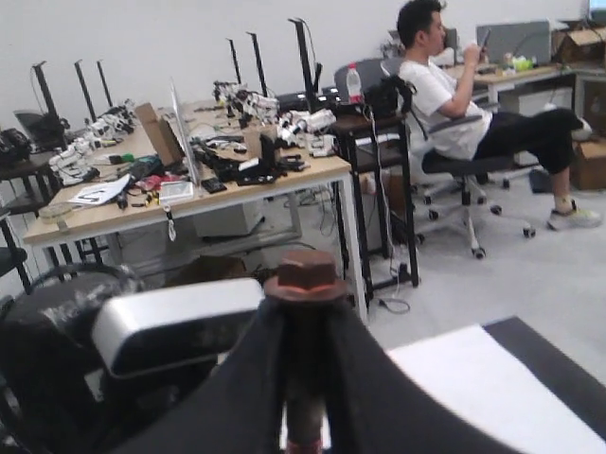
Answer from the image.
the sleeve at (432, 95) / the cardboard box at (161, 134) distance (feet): 4.3
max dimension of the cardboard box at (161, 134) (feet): 1.0
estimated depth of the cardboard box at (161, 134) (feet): 7.1
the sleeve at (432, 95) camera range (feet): 7.3
